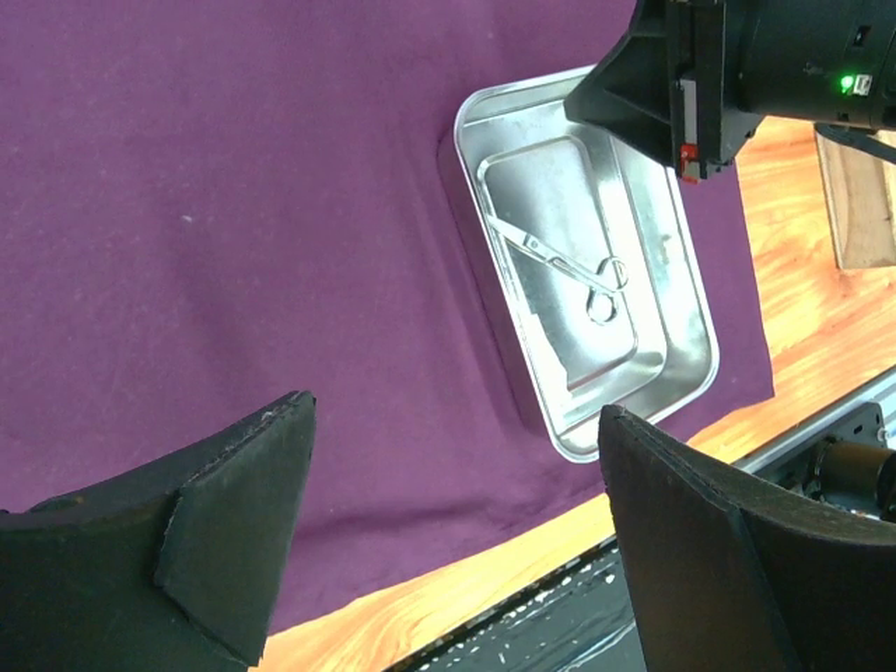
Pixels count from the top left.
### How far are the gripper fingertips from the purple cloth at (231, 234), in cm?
20.9 centimetres

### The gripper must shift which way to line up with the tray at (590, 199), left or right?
right

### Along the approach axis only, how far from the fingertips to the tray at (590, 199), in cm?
26.0 centimetres

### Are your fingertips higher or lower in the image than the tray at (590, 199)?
lower

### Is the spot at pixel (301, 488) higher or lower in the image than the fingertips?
lower

